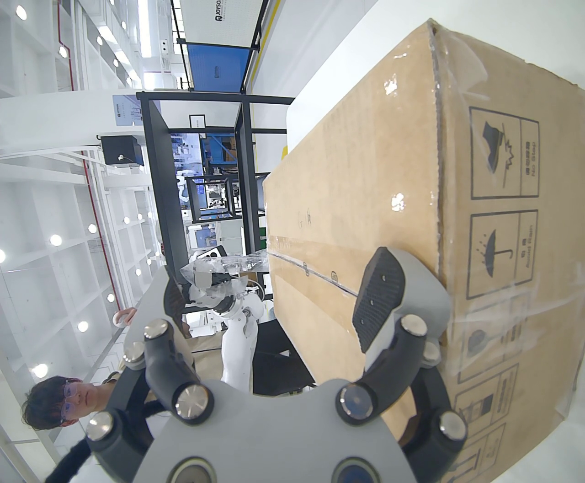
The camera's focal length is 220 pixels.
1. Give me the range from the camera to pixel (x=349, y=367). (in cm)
Pixel (x=349, y=367) sits about 15.9 cm away.
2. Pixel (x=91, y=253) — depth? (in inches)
161.5 in from the camera.
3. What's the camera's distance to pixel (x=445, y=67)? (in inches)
Close to 2.7 in.
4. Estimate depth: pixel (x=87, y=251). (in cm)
Approximately 403.4 cm.
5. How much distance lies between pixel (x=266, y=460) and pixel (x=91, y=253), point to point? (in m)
Just about 5.493 m.
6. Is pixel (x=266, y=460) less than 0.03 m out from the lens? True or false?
False
